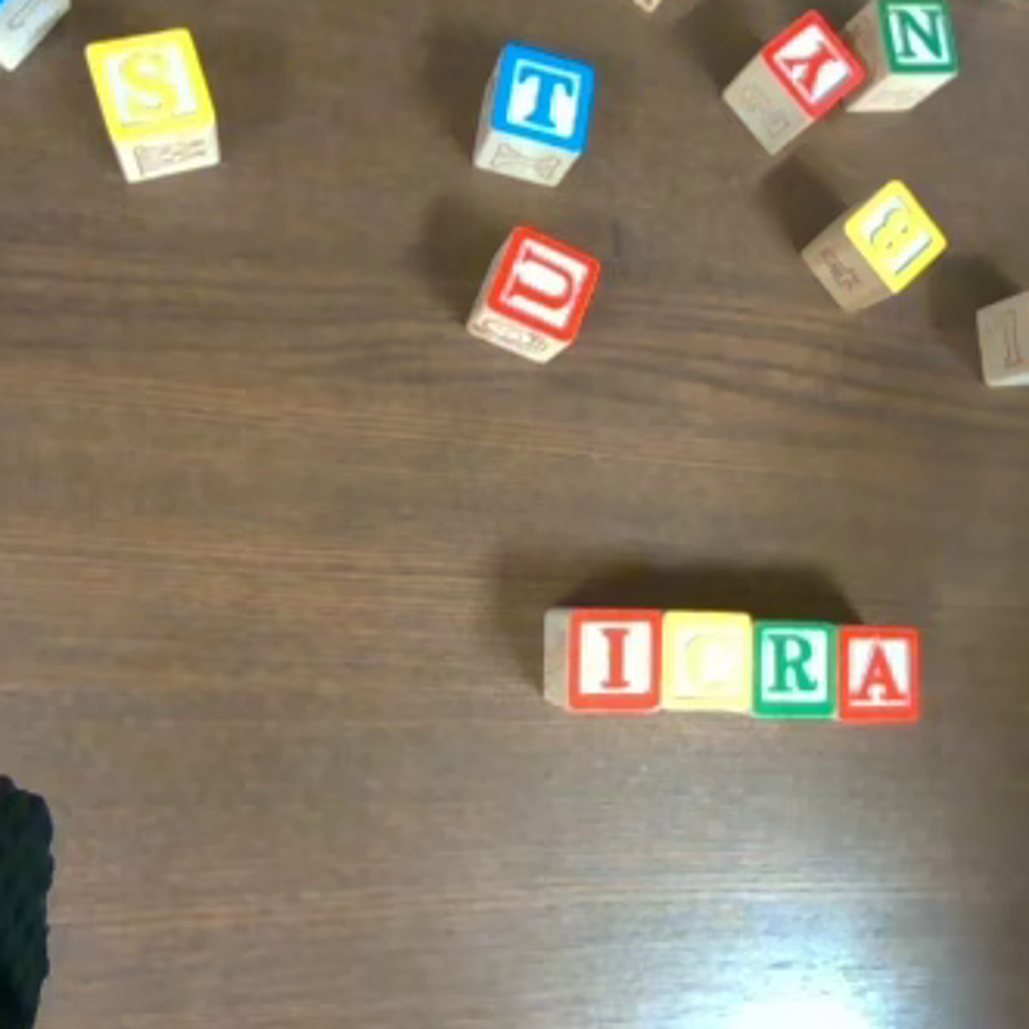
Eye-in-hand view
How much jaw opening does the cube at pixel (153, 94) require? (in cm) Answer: 3.0 centimeters
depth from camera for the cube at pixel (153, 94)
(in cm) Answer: 29.4 centimeters
